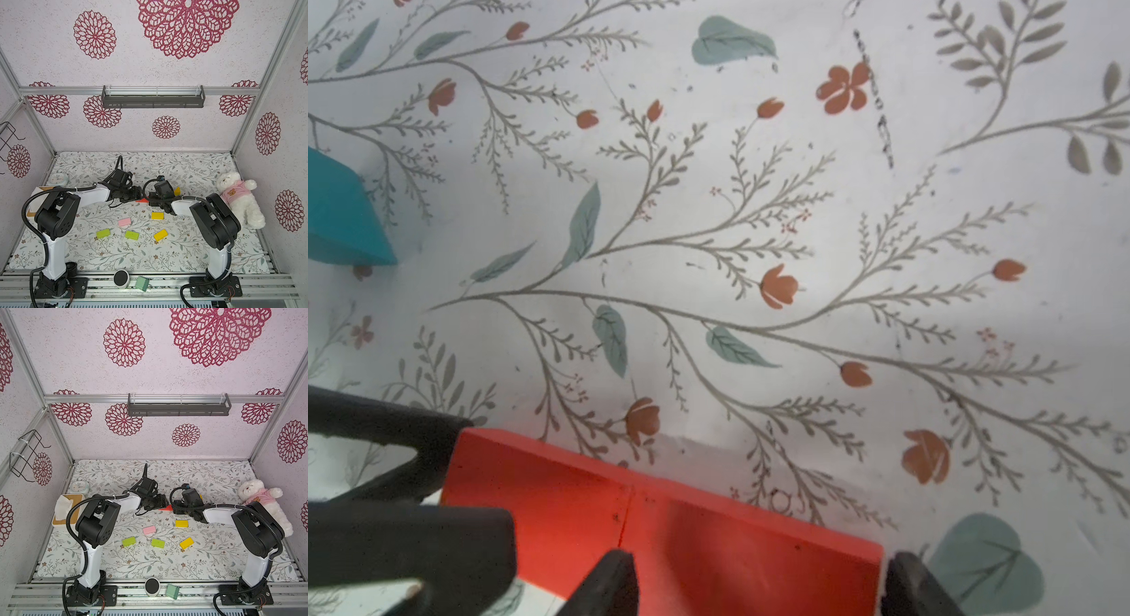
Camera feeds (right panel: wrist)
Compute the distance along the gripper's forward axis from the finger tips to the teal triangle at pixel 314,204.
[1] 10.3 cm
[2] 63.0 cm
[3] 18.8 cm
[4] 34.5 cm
[1]
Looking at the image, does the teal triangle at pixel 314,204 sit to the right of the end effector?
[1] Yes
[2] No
[2]
